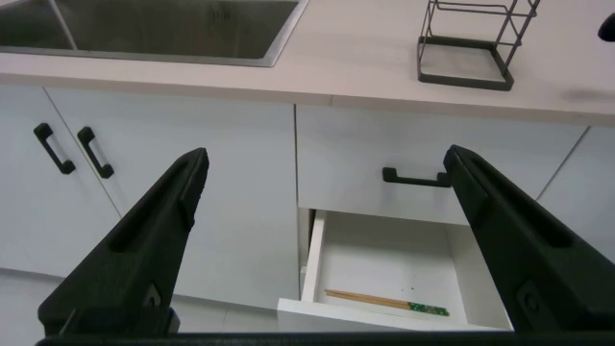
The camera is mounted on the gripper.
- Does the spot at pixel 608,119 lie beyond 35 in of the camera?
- No
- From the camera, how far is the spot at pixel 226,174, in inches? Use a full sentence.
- The distance between the lens and the spot at pixel 226,174 is 21.2 in.
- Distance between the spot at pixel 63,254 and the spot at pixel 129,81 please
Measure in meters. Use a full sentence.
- distance from the spot at pixel 63,254 to the spot at pixel 129,81 is roughly 0.657 m
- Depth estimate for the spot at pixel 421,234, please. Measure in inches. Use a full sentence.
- The camera sees the spot at pixel 421,234 at a depth of 28.8 in.
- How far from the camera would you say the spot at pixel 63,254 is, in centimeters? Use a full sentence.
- From the lens, the spot at pixel 63,254 is about 82.8 cm away.
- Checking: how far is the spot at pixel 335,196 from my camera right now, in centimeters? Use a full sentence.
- Seen from the camera, the spot at pixel 335,196 lies at a depth of 53.8 cm.
